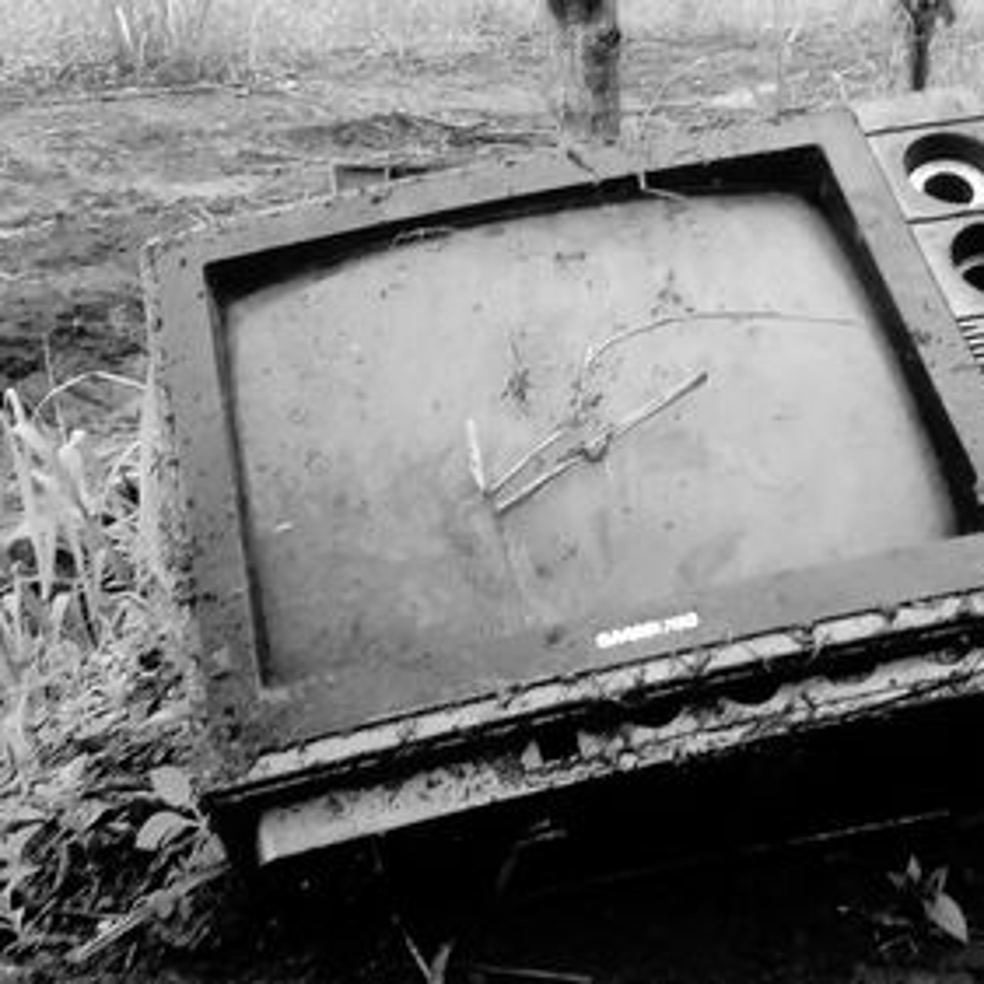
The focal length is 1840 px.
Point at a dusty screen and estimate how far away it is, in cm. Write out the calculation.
Position in the image: (562, 425)
Edge pixels: (246, 481), (898, 369)
Size in pixels = sqrt((898 - 246)^2 + (481 - 369)^2) = 662 px
Physical size: about 28.8 cm
Distance from the camera = focal length * physical size / size in pixels = 1840 * 28.8 / 662 = 80.0 cm
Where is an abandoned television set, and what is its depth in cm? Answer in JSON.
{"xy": [674, 484], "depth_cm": 78.2}
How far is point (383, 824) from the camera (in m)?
0.696
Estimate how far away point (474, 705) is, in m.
0.701
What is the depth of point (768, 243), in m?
0.863
